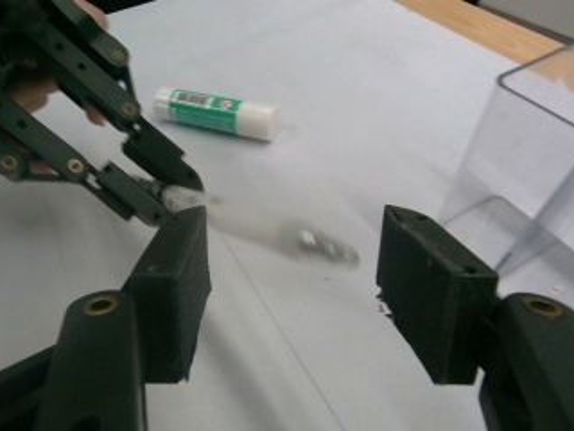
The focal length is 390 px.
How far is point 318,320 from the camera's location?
0.203m

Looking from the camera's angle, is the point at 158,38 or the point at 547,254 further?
the point at 158,38

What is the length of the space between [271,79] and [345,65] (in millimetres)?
68

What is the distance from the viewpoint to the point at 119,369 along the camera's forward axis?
5.2cm

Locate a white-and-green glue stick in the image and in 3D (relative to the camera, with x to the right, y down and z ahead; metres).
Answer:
(216, 112), at (-0.052, -0.075, 0.280)

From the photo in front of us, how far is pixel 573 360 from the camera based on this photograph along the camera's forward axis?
5.8 cm

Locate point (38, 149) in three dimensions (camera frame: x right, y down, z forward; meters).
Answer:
(-0.092, -0.024, 0.138)

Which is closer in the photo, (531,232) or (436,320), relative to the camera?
(436,320)

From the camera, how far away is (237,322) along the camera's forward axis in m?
0.203

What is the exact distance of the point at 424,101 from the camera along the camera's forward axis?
1.042ft

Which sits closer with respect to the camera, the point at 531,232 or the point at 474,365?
the point at 474,365

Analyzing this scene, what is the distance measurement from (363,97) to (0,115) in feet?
0.846

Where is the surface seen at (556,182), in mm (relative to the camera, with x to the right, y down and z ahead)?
(101, -12, 153)

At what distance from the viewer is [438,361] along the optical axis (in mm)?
79

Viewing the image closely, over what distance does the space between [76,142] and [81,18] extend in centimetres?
17.1

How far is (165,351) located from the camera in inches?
2.82

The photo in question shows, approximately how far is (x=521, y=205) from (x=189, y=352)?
0.509 ft

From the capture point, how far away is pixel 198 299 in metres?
0.087
